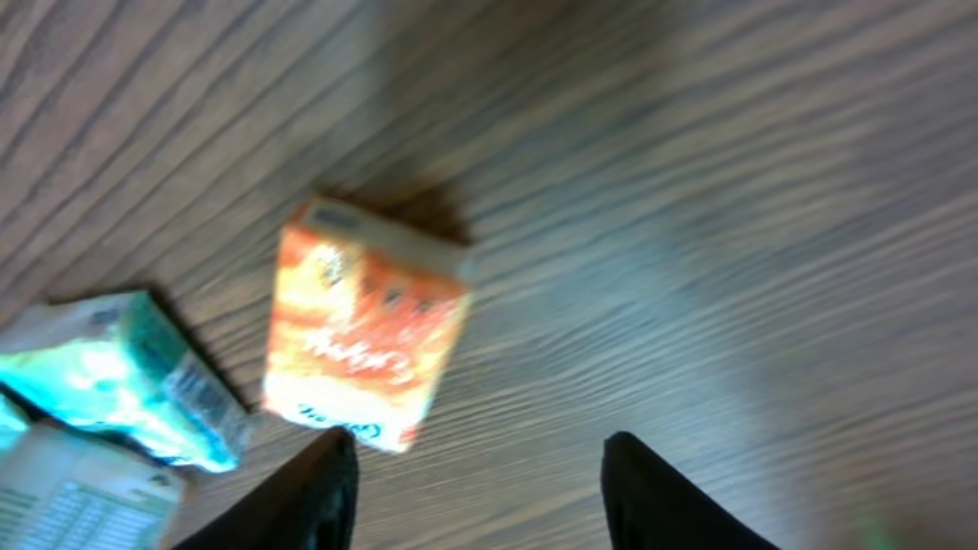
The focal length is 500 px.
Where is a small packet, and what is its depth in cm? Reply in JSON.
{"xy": [100, 361], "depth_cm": 15.2}
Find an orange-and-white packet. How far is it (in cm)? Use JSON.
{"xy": [372, 287], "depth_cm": 12.0}
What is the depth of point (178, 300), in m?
0.17
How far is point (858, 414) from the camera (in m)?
0.19
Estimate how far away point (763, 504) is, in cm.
22.3
